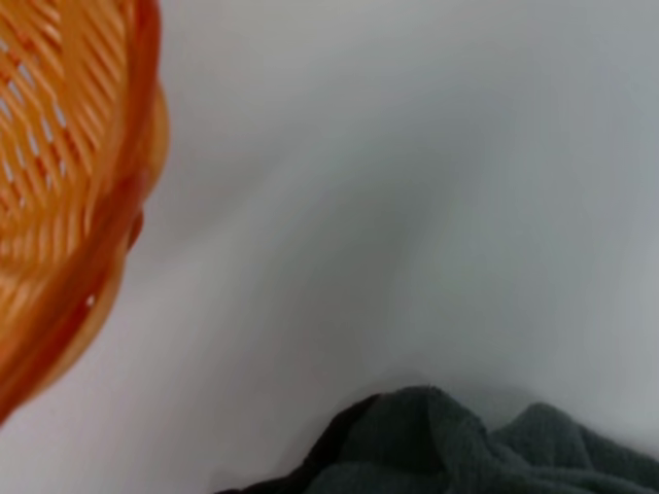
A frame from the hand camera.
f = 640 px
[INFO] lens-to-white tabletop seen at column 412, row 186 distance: 21.7 centimetres
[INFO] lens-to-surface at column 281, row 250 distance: 21.4 centimetres
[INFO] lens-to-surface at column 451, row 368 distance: 20.9 centimetres
